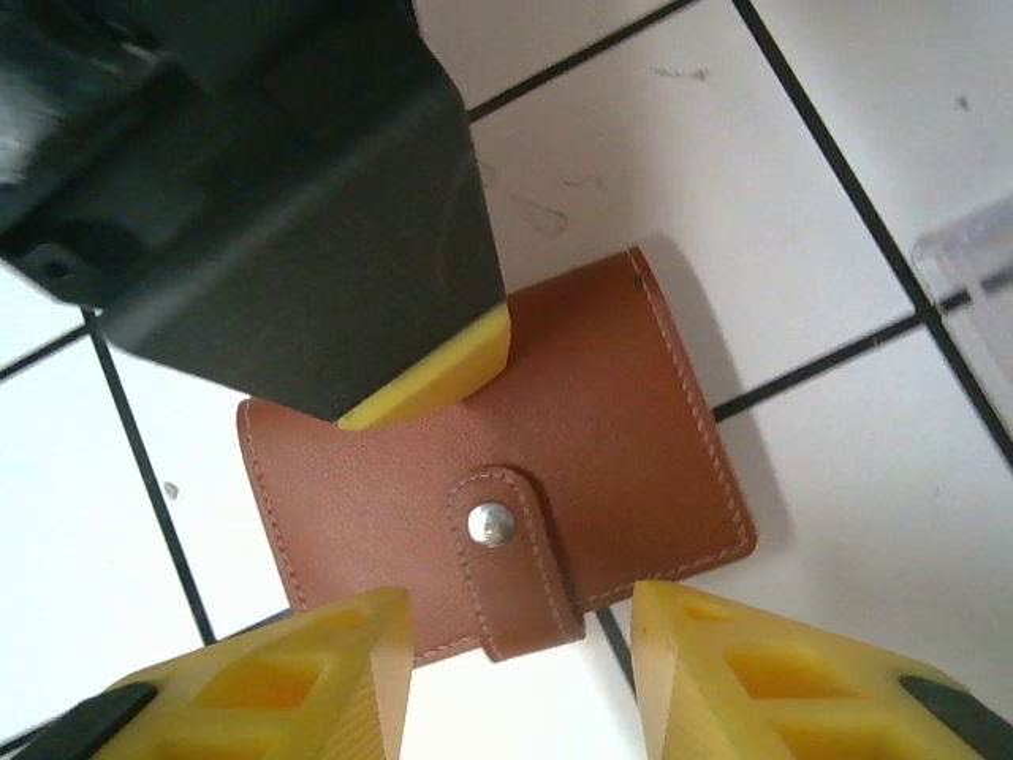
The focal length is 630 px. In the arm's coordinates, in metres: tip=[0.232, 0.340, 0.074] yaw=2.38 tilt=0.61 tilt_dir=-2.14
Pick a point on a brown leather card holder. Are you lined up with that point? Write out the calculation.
Brown leather card holder: pixel (518, 507)
Where the gripper would land if lowered straight down: (543, 575)
Error right in the picture ≈ -0.005 m
Error up in the picture ≈ 0.014 m
Picture right, in the arm's axes = (cos(yaw), sin(yaw)) = (cos(2.38), sin(2.38)) = (-0.724, 0.690)
Picture up, in the arm's axes = (-sin(yaw), cos(yaw)) = (-0.690, -0.724)
Move = error right · picture right + error up · picture up = -0.005 · (-0.724, 0.690) + 0.014 · (-0.690, -0.724) = (-0.006, -0.014) m
Goal = tip + move = (0.232, 0.340) + (-0.006, -0.014) = (0.226, 0.326) m
Distance to move = √((-0.006)² + (-0.014)²) = 0.015 m
Lined up (within 0.02 m)? 0.015 < 0.02, so yes
